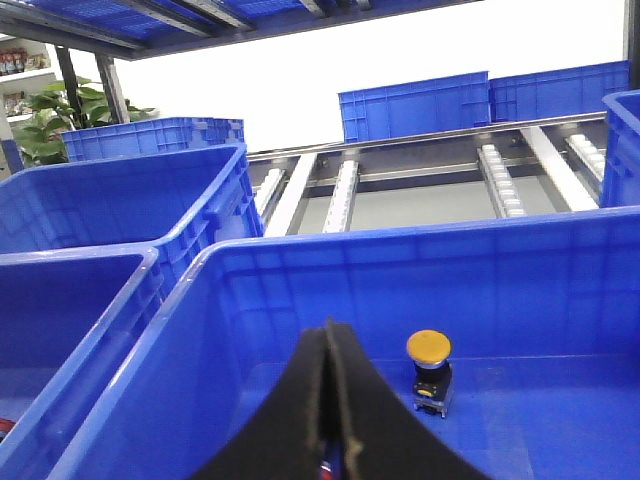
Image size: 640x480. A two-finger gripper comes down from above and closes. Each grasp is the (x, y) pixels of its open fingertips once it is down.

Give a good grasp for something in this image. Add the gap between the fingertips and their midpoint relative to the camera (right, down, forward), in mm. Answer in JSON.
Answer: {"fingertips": [[398, 368], [465, 367]], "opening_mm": 60, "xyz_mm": [106, 129, 457]}

